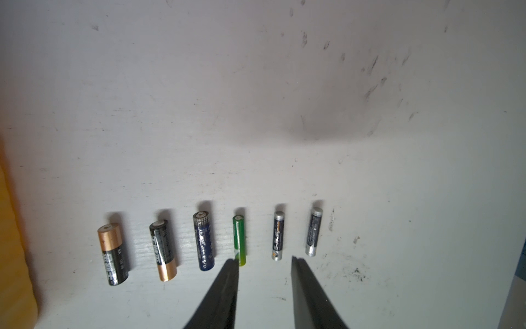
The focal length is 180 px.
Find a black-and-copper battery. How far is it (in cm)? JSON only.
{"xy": [110, 234], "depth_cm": 14.8}
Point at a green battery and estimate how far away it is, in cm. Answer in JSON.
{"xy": [238, 220], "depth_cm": 15.8}
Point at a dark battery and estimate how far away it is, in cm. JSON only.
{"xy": [201, 224], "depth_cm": 15.1}
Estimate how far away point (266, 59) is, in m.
0.142
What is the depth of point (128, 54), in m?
0.133
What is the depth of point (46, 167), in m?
0.144
